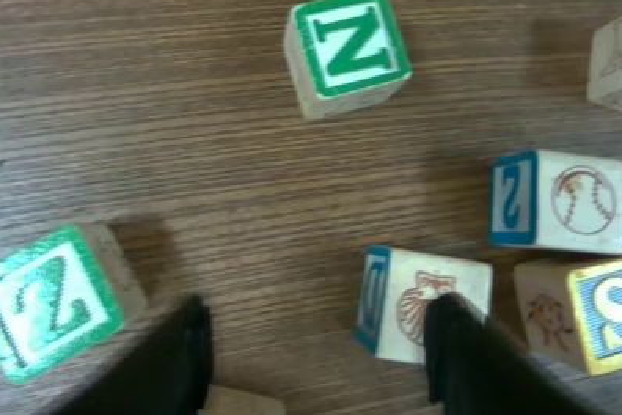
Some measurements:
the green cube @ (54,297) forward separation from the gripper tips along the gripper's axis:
3.0 cm
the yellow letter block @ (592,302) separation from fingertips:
9.6 cm
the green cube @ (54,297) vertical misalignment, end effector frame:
2.3 cm down
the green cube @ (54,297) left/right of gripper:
left
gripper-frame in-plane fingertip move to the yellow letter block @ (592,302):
7.9 cm right; 3.6 cm down
